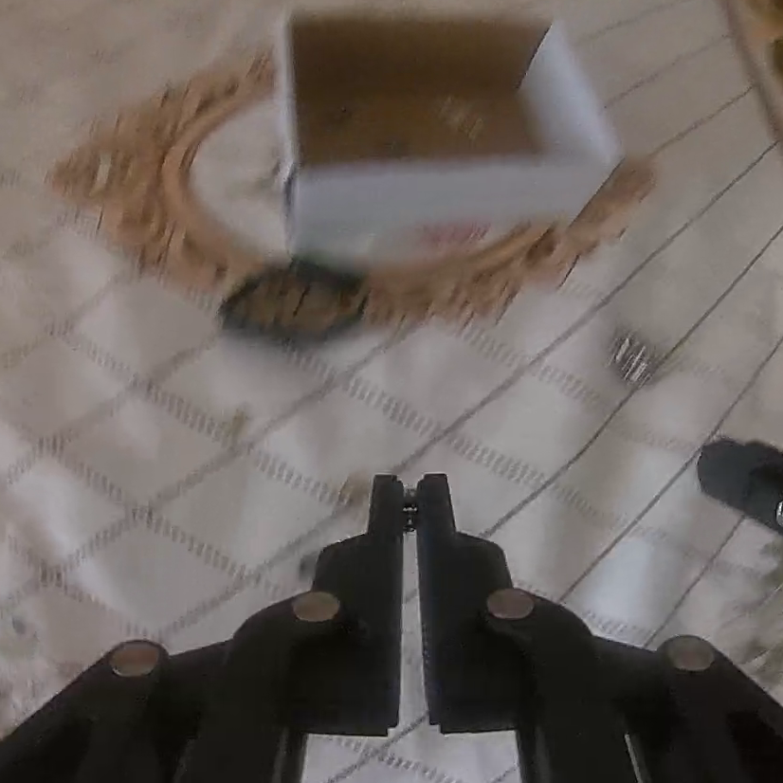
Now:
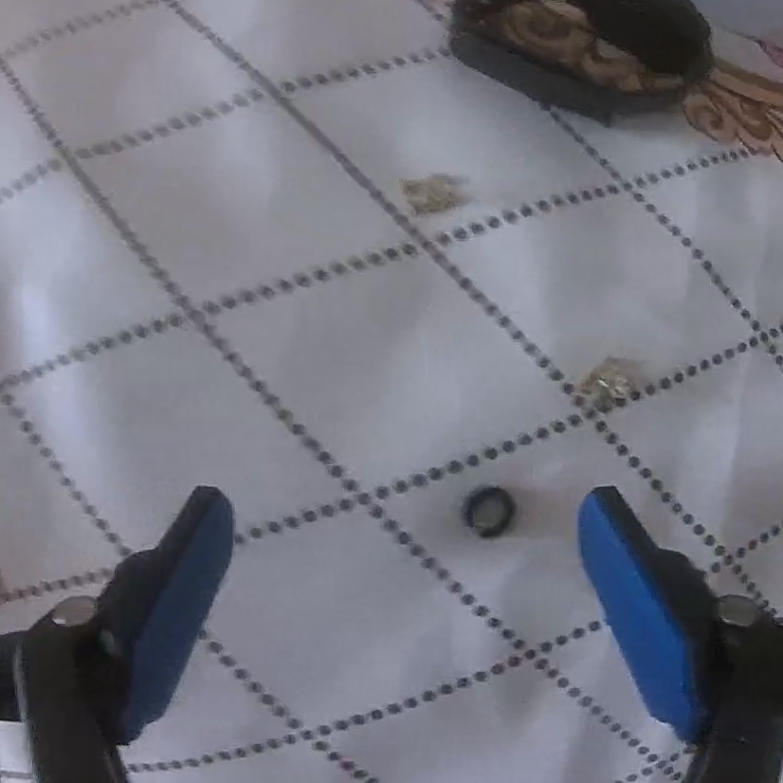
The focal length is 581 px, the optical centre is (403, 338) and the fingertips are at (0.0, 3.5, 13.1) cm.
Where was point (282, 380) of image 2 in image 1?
[193, 532]
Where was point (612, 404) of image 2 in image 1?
[355, 500]
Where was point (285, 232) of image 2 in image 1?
[171, 463]
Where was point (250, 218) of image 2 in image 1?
[152, 460]
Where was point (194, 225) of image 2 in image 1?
[126, 469]
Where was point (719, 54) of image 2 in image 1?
[386, 263]
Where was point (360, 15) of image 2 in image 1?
[171, 324]
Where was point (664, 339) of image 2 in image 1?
[376, 461]
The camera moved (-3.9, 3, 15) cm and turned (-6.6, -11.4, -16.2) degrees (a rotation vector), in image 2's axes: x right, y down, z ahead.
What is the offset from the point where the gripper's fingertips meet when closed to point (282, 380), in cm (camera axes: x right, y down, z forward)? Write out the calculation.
Match in image 1: (193, 532)
Lens distortion: too large to triangulate
Estimated depth ≈ 14.1 cm
Right of the camera = (x − centre x) × depth / focal length = (282 − 403) × 14.1 / 581 = -2.9 cm
Down from the camera = (y − centre y) × depth / focal length = (380 − 338) × 14.1 / 581 = 1.0 cm
From the fingertips = (right, down, depth) − fingertips = (-2.9, 1.0, 14.1) − (0.0, 3.5, 13.1) = (-2.9, -2.5, 1.0) cm
Would closing now pinch that exact spot? no
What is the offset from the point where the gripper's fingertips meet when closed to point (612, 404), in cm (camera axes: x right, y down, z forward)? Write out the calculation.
Match in image 1: (355, 500)
Lens distortion: too large to triangulate
Estimated depth ≈ 14.8 cm
Right of the camera ≈ 5.6 cm
Down from the camera ≈ 1.8 cm
From the fingertips = (right, down, depth) − fingertips = (5.6, 1.8, 14.8) − (0.0, 3.5, 13.1) = (5.6, -1.7, 1.7) cm
Would closing now pinch that exact spot? no
